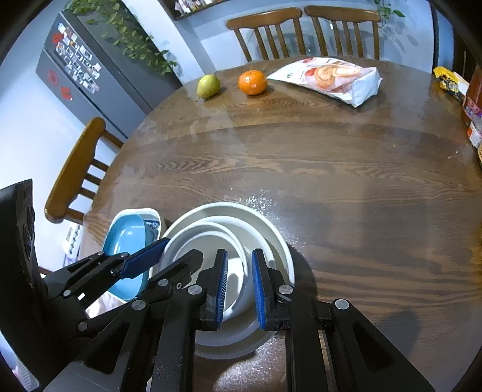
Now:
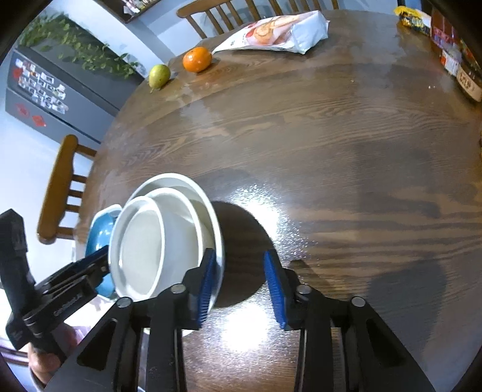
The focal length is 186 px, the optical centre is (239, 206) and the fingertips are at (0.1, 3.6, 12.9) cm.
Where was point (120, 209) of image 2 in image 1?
[155, 215]
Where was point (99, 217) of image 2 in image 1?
[125, 215]
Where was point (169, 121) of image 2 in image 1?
[217, 138]
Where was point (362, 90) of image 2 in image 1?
[400, 157]
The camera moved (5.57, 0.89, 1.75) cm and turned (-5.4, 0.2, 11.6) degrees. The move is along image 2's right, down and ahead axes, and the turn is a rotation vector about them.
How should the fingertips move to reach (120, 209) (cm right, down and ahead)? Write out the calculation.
In image 1: (155, 215)
Lens distortion: too large to triangulate
Estimated depth: about 22.5 cm
Right of the camera: about -16.8 cm
Down from the camera: about 0.3 cm
Offset = (right, down, depth) - fingertips = (-16.8, 0.3, 22.5) - (0.1, 3.6, 12.9) = (-16.9, -3.3, 9.6) cm
Between the fingers? no
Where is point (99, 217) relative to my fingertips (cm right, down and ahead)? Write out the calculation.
In image 1: (125, 215)
Lens distortion: too large to triangulate
Estimated depth: about 24.9 cm
Right of the camera: about -23.6 cm
Down from the camera: about 1.8 cm
Offset = (right, down, depth) - fingertips = (-23.6, 1.8, 24.9) - (0.1, 3.6, 12.9) = (-23.7, -1.8, 12.0) cm
Between the fingers? no
